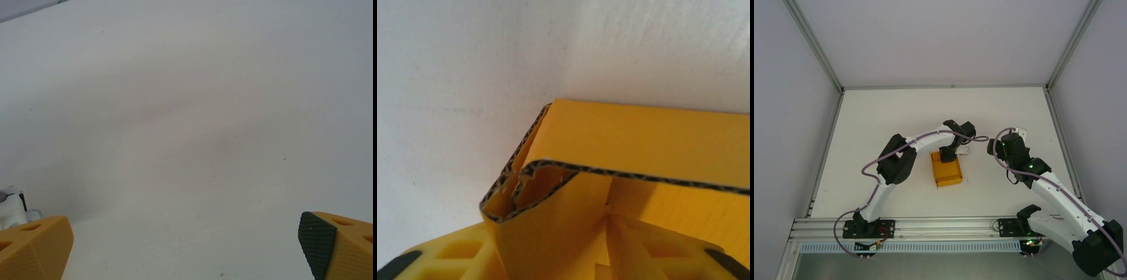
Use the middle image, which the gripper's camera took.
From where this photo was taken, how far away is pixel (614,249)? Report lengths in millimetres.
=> I'd estimate 82 millimetres.
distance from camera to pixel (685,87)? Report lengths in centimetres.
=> Its depth is about 6.2 centimetres.
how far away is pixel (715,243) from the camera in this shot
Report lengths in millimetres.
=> Somewhere near 97 millimetres.
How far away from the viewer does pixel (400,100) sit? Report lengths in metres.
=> It's 0.091 metres away.
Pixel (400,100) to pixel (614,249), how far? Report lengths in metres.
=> Around 0.101 metres, point to point.
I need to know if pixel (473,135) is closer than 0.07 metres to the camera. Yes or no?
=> No
